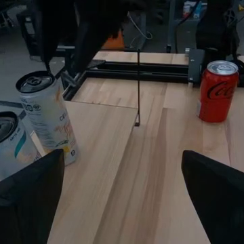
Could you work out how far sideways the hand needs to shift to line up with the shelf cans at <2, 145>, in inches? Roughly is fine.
5 inches to the left

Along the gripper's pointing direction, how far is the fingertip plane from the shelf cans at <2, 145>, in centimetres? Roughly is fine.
10 centimetres

